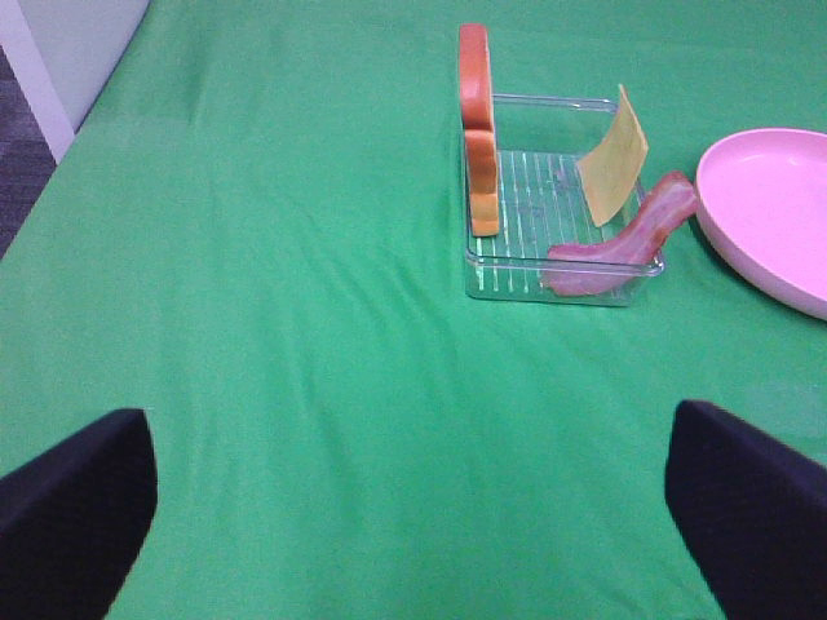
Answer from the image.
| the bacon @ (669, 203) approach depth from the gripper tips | 0.32 metres. |
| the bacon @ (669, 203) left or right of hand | Right. |
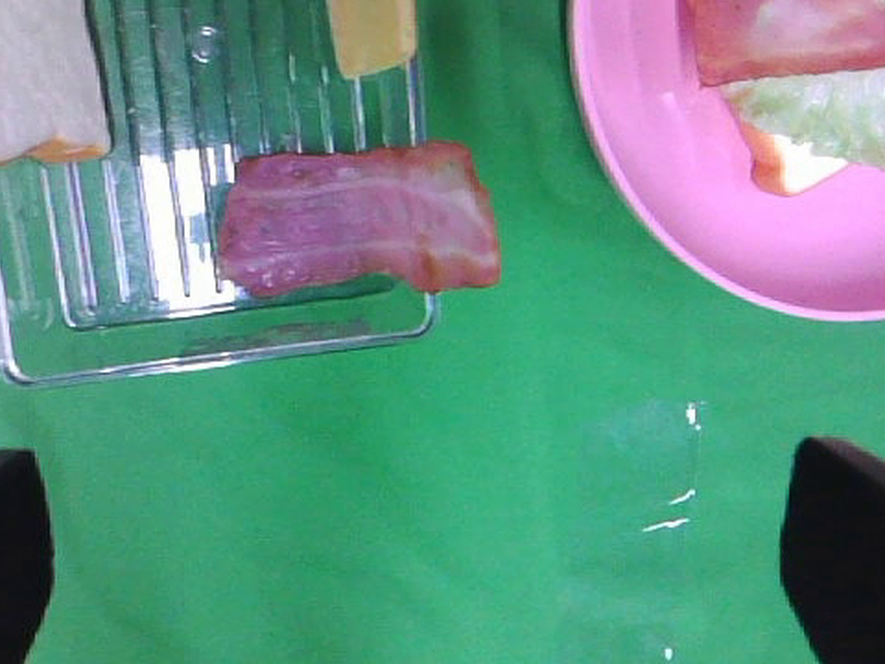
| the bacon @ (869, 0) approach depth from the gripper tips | 0.21 metres. |
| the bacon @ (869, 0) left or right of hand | Right. |
